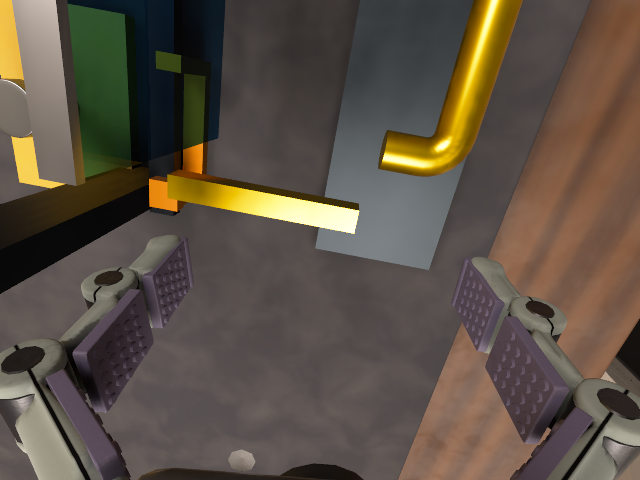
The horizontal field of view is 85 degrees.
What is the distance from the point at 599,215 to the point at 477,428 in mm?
268

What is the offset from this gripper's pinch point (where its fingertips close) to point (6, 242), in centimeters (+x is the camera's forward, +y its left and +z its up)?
(1.6, 14.2, 1.1)

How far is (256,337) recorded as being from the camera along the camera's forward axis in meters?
0.36

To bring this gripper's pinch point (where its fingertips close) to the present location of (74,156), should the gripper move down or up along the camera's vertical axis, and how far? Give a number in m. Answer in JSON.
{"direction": "up", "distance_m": 0.037}

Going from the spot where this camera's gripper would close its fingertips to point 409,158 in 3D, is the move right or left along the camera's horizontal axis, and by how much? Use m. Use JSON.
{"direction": "right", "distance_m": 0.038}

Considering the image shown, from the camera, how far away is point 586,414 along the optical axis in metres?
0.07

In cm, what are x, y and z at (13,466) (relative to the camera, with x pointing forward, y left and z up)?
(47.6, 42.0, -31.0)

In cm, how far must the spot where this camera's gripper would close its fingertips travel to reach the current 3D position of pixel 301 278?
18.8

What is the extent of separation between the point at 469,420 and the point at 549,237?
0.23 metres

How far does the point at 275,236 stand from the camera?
311 millimetres

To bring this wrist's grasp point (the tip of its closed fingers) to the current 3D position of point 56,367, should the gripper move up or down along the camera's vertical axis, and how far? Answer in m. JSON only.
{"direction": "down", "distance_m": 0.017}

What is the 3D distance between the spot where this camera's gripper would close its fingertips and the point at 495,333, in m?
0.06

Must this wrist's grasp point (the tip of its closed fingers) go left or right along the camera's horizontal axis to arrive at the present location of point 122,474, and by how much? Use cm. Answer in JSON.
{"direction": "left", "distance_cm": 3.9}

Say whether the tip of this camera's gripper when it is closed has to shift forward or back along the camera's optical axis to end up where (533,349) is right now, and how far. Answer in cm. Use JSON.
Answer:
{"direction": "back", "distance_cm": 4.8}

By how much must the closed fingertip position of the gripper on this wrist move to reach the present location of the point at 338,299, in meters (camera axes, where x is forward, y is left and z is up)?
(0.191, -0.016, -0.045)

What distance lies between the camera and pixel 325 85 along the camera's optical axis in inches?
10.24

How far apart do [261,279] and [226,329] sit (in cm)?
7.2

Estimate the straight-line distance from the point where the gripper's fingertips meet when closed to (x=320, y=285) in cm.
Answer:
19.0

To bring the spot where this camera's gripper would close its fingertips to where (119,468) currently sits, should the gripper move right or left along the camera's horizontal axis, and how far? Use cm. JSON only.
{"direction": "left", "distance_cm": 3.9}

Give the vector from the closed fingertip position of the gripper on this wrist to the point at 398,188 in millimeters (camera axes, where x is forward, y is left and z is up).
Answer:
(136, -61, 53)
